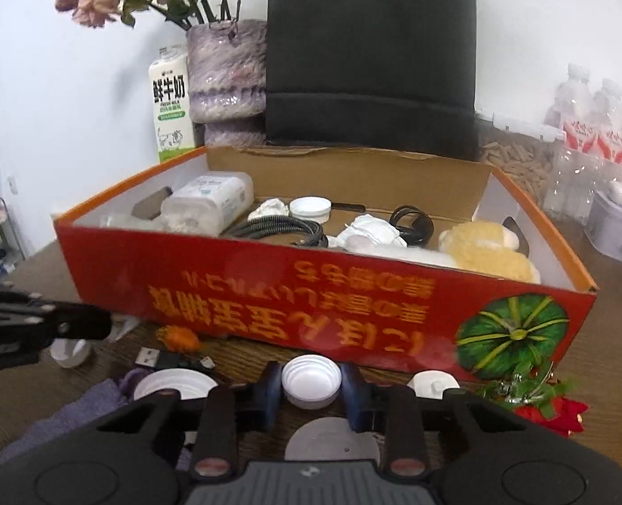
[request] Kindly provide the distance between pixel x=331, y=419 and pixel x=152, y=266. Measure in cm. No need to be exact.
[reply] About 12 centimetres, straight-line.
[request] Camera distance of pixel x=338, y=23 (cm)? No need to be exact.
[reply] Close to 32 centimetres.
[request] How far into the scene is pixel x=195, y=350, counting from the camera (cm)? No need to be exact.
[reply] 18 centimetres or so.
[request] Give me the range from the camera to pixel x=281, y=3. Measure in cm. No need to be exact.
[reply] That's 32 centimetres.
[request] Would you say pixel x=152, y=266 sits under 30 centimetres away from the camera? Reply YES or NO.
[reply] YES
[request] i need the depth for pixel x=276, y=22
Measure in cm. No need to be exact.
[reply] Roughly 34 centimetres.
